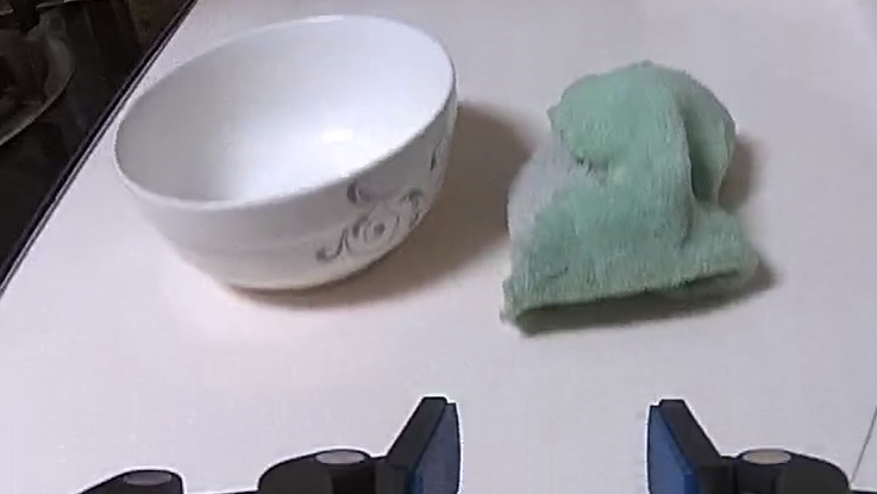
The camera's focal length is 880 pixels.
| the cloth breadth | 11 cm |
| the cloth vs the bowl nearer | The cloth |
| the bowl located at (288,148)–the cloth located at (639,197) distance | 21 cm |
